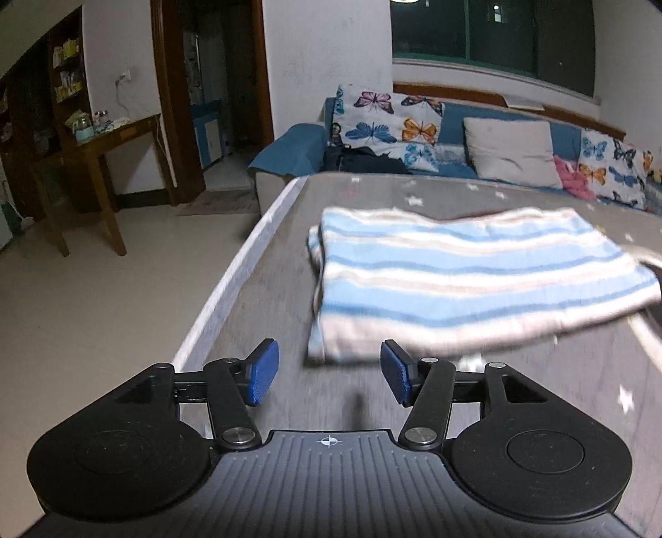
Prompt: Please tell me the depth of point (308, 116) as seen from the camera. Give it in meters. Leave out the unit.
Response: 1.80

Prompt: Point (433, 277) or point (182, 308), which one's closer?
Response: point (433, 277)

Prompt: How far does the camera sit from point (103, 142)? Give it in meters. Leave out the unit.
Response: 1.33

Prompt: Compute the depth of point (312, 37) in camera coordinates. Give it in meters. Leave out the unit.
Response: 1.49

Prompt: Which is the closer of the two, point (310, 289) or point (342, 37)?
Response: point (310, 289)

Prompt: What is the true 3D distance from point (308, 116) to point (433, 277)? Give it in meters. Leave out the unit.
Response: 1.83

